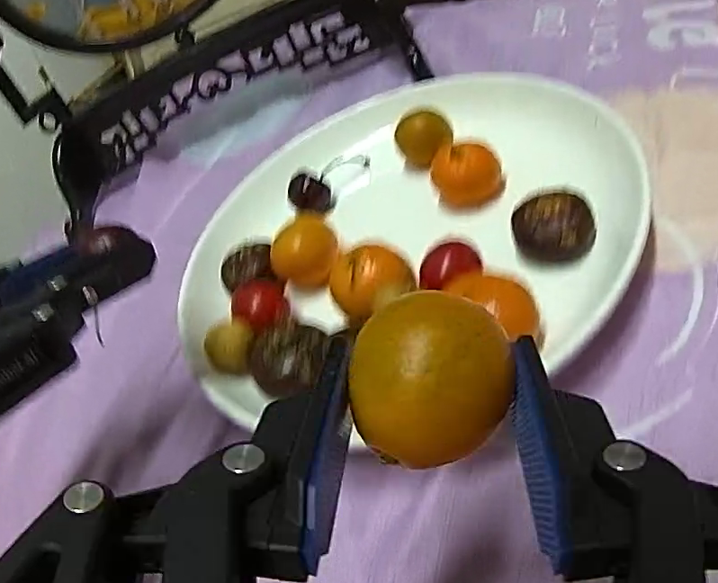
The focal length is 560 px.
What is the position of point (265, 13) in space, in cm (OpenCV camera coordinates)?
(-9.0, -24.2, 44.5)

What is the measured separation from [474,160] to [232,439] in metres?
0.191

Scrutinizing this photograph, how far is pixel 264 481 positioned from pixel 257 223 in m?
0.284

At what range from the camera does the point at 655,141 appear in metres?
0.276

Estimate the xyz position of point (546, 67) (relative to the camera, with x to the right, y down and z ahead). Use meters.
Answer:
(0.139, -0.167, 0.374)

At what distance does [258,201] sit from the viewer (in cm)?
35.9

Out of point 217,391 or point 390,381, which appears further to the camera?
point 217,391

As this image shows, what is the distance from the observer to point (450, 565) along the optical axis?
0.186 m

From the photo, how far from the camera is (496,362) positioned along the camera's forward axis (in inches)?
4.17

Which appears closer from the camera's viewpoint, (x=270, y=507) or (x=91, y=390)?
(x=270, y=507)

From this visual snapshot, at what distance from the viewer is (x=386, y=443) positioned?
10.7 centimetres

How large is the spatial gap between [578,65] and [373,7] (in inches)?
7.21

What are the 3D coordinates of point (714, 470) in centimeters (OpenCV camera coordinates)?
(12.2, 6.9, 16.0)

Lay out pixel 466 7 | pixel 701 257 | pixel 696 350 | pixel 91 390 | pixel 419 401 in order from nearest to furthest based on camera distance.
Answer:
pixel 419 401 → pixel 696 350 → pixel 701 257 → pixel 91 390 → pixel 466 7

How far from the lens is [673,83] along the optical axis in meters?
0.303

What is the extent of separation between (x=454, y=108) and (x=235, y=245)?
166 mm

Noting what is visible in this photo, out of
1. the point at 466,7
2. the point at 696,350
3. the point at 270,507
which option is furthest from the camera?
the point at 466,7

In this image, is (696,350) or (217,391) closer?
(696,350)

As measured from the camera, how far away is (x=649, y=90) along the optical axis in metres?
0.307

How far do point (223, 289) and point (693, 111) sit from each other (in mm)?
303

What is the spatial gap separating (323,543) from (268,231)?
287 millimetres

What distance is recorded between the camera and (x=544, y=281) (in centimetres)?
24.4

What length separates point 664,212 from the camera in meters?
0.243
